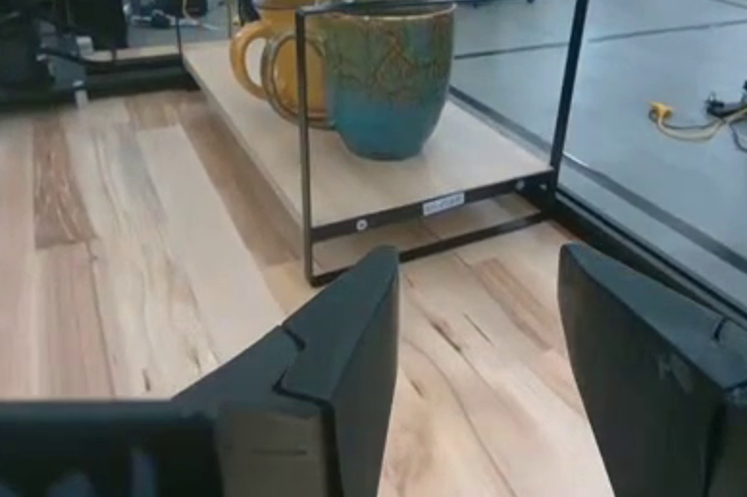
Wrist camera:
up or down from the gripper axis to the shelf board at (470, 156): down
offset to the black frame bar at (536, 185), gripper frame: 8 cm right, 13 cm down and 35 cm forward
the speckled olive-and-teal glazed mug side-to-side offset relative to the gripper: 3 cm left
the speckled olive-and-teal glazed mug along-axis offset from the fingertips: 33 cm
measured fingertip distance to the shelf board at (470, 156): 39 cm
